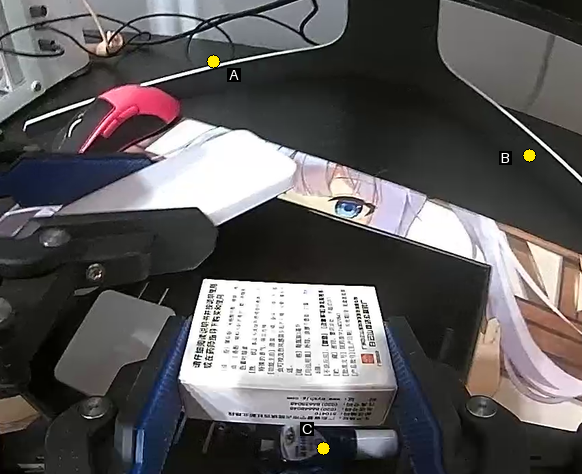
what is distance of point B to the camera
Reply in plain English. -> It's 29.3cm away.
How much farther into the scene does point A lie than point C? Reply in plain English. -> I'd say 29.5cm.
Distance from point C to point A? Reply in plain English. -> Straight line: 42.5cm.
